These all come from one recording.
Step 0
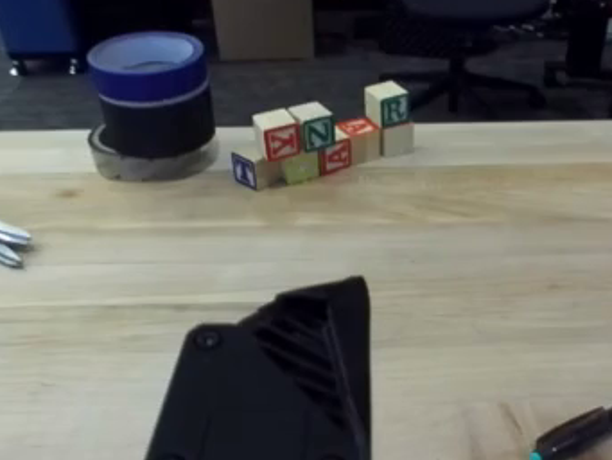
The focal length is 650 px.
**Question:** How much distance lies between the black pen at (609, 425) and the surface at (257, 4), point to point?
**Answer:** approx 301.4 cm

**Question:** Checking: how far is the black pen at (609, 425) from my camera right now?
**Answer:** Roughly 33.3 cm.

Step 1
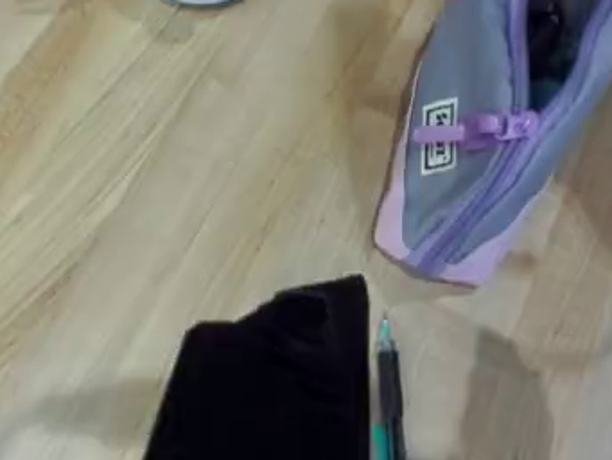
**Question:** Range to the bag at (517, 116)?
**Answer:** I'd estimate 29.3 cm.

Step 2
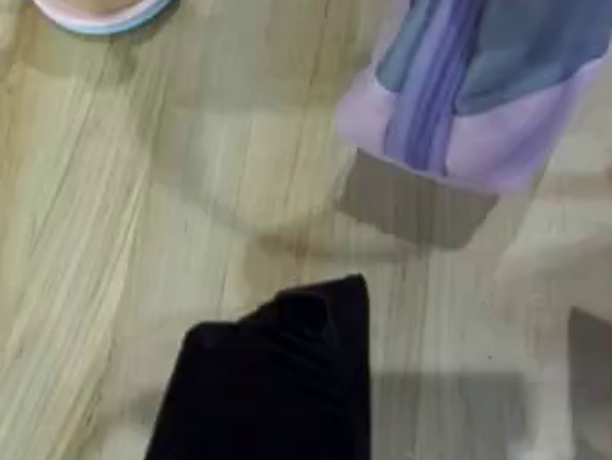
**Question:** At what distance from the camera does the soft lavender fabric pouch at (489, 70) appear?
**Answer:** The soft lavender fabric pouch at (489, 70) sits about 18.6 cm away.

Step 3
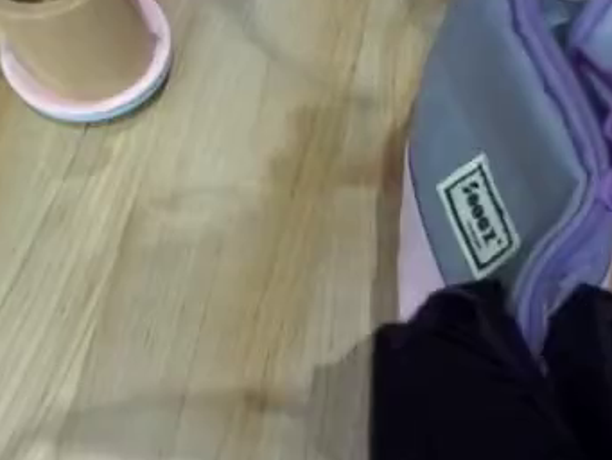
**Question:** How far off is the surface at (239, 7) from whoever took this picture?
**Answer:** Somewhere near 35.8 cm.

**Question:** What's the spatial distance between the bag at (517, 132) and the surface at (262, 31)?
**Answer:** Just about 19.8 cm.

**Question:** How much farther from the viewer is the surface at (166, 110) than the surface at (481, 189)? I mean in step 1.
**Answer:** The gap is 9.3 cm.

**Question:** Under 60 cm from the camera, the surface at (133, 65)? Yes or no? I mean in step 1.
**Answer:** yes

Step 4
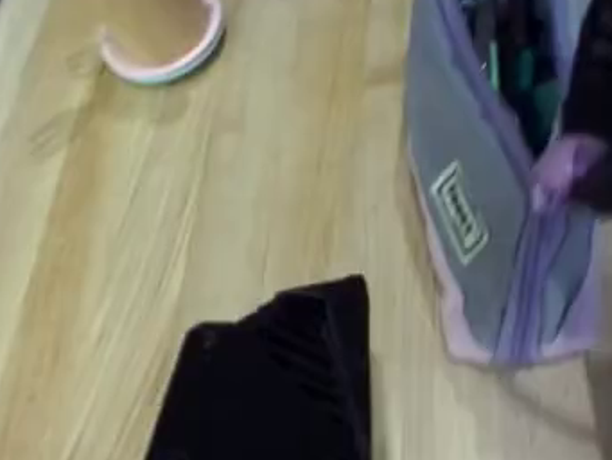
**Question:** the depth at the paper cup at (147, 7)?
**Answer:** Around 37.7 cm.

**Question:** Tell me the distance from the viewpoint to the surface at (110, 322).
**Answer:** The surface at (110, 322) sits about 35.8 cm away.

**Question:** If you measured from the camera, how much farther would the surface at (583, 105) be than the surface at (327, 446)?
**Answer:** Depth difference is 6.5 cm.

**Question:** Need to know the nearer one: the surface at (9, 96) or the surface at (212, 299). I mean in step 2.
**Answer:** The surface at (212, 299) sits closer.

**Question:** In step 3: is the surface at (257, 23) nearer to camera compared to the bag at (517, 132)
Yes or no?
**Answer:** no

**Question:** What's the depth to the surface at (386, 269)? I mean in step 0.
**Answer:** Close to 46.8 cm.

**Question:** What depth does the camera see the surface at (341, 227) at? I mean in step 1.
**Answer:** It's about 37.1 cm away.

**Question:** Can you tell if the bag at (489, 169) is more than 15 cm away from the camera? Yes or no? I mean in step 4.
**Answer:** yes

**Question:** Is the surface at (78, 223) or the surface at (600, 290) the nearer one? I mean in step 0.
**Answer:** The surface at (600, 290), it seems.

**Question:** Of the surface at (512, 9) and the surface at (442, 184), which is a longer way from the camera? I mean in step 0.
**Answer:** The surface at (512, 9) lies farther out.

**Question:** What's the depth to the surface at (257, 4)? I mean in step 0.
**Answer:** About 309.4 cm.

